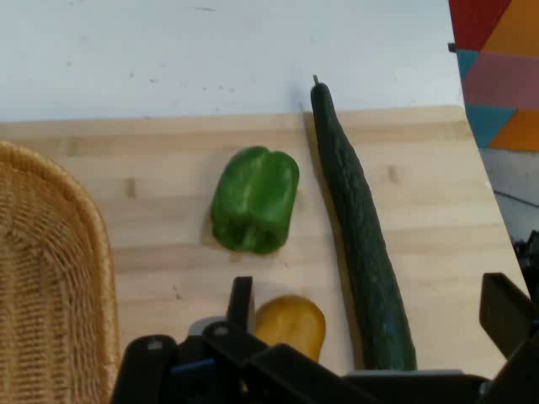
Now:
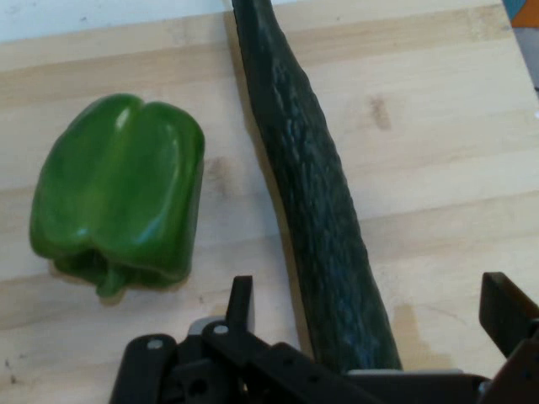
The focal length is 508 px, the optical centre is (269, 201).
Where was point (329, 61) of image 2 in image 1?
[364, 144]
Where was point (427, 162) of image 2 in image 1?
[420, 204]
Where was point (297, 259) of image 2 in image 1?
[346, 243]
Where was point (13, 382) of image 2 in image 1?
[177, 298]
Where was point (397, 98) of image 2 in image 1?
[403, 167]
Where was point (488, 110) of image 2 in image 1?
[456, 179]
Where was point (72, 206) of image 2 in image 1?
[239, 194]
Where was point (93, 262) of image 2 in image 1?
[239, 228]
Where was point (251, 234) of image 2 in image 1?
[316, 233]
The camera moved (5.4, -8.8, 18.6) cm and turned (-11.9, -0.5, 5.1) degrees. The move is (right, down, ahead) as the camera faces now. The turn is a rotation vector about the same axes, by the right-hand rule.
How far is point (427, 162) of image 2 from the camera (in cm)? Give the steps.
Match in image 1: (420, 204)
Lens distortion: small
Corrected for the turn = (420, 204) rotated by (11.9, 0.5, -5.1) degrees = (423, 83)
Shift in y = 83 - 162 = -79 px
Pixels from centre = 83 - 201 = -118 px
Depth = (focal length * move down - pixels from centre * move ahead) / shift = (508 * (-8.8) - (-118) * 18.6) / (-79) = (-4470.4 - (-2194.8)) / (-79) = -2275.6 / (-79) = 28.8 cm
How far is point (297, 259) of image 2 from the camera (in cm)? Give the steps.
Match in image 1: (346, 243)
Lens distortion: small
Corrected for the turn = (346, 243) rotated by (11.9, 0.5, -5.1) degrees = (350, 130)
Shift in y = 130 - 259 = -129 px
Pixels from centre = 130 - 201 = -71 px
Depth = (focal length * move down - pixels from centre * move ahead) / shift = (508 * (-8.8) - (-71) * 18.6) / (-129) = (-4470.4 - (-1320.6)) / (-129) = -3149.8 / (-129) = 24.4 cm
